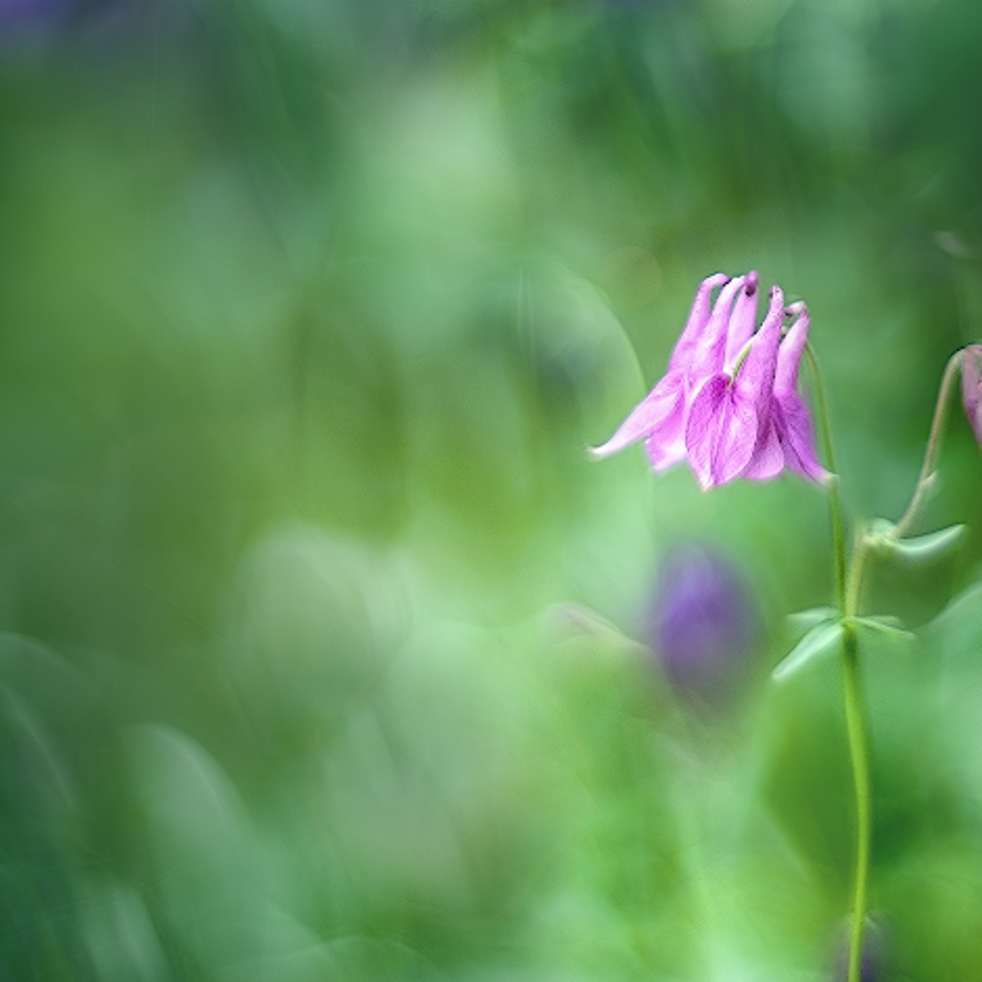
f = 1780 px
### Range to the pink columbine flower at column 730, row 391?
Somewhere near 31.8 centimetres.

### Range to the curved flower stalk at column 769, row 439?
Somewhere near 31.6 centimetres.

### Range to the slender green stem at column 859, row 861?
Somewhere near 30.5 centimetres.

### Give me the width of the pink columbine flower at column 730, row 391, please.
Best guess: 3.7 centimetres.

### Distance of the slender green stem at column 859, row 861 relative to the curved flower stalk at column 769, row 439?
Somewhere around 7.6 centimetres.

